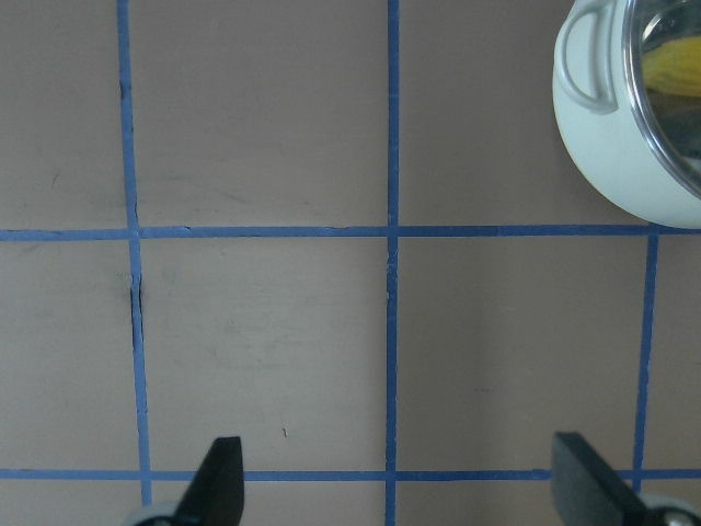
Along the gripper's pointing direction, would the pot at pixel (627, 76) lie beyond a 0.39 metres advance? no
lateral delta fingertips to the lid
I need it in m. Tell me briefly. About 0.231 metres to the right, I think.
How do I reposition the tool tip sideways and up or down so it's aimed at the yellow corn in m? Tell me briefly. Roughly 0.219 metres to the right and 0.180 metres up.
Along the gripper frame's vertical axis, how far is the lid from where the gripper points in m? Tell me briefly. Just 0.219 metres up.
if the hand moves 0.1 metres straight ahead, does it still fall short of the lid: yes
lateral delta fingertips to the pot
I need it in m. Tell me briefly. 0.160 metres to the right or so.
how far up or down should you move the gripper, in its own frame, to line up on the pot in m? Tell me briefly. About 0.159 metres up.
